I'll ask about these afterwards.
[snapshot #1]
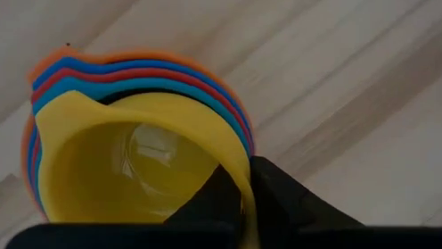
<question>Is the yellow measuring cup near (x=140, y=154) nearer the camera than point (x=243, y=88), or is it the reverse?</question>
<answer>yellow measuring cup near (x=140, y=154)</answer>
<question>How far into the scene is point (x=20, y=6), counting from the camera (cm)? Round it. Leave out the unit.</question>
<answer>13</answer>
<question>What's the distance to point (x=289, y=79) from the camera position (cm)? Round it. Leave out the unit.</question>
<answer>16</answer>
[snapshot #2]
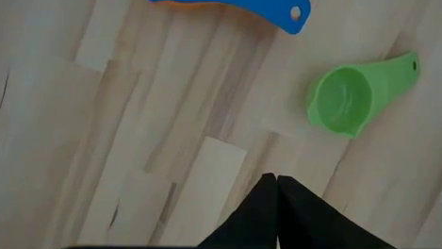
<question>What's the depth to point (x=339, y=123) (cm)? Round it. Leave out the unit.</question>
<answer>27</answer>
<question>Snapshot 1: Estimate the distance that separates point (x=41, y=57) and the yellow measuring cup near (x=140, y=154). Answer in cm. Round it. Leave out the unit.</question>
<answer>7</answer>
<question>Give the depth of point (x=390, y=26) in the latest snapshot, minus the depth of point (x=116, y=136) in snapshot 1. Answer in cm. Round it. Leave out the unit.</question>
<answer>16</answer>
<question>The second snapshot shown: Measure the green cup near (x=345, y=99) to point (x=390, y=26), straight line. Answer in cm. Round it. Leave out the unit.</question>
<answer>8</answer>
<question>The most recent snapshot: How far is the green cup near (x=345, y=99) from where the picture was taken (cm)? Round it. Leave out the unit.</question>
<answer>28</answer>
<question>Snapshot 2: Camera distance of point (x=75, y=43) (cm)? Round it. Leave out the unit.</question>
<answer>25</answer>
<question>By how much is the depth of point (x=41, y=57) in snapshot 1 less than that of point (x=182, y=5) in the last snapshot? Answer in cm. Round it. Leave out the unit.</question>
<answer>12</answer>
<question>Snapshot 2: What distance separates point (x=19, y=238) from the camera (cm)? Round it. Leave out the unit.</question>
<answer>28</answer>
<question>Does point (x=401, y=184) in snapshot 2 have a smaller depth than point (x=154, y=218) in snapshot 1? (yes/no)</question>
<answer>No</answer>
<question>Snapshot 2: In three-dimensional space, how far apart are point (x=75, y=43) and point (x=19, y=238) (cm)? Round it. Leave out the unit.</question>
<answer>17</answer>
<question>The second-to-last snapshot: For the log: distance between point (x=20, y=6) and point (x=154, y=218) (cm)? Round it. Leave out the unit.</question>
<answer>11</answer>
